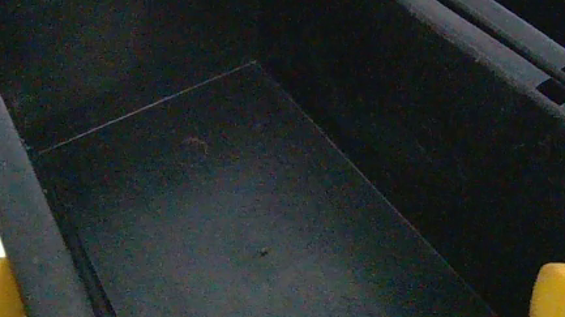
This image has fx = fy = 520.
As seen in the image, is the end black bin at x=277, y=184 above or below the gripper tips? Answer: The end black bin at x=277, y=184 appears above the gripper tips in the image.
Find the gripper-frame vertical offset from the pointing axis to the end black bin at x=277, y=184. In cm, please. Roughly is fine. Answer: The gripper should go 4cm down.
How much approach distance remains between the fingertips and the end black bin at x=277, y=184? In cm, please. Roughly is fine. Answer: 9cm ahead.
